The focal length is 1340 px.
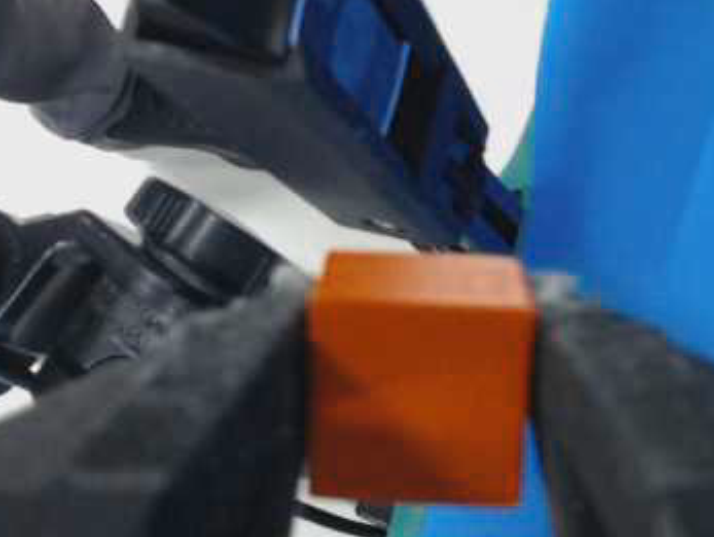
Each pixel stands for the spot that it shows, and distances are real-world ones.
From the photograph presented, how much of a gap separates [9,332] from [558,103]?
181 millimetres

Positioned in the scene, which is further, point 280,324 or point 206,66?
point 206,66

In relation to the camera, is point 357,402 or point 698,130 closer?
point 357,402

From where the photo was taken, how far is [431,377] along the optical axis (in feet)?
0.485

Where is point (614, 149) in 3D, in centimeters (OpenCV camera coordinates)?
(7.8, -3.6, 40.5)

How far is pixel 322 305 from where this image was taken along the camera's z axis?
0.146m

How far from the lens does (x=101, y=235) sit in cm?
29.5

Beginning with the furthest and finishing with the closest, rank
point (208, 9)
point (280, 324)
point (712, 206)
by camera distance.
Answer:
point (712, 206) > point (208, 9) > point (280, 324)

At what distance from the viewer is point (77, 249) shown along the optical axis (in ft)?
0.980

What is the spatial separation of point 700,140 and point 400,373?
282mm

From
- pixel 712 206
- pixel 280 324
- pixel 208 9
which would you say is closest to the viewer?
pixel 280 324

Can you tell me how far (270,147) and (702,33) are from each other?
0.221m

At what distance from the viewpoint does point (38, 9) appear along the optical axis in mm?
1220

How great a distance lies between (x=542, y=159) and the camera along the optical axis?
39.5 centimetres

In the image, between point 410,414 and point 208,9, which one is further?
point 208,9

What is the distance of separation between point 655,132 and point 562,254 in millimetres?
48

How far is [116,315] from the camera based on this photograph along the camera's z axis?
0.288m

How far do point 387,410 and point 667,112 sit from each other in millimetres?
281

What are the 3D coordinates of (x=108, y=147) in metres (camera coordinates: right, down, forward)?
(-0.273, -0.134, 1.488)

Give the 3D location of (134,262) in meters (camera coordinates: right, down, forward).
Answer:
(-0.047, -0.001, 0.287)

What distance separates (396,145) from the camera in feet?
0.812

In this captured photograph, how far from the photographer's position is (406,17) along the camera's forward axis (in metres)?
0.229

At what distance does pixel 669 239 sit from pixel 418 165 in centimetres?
16.7
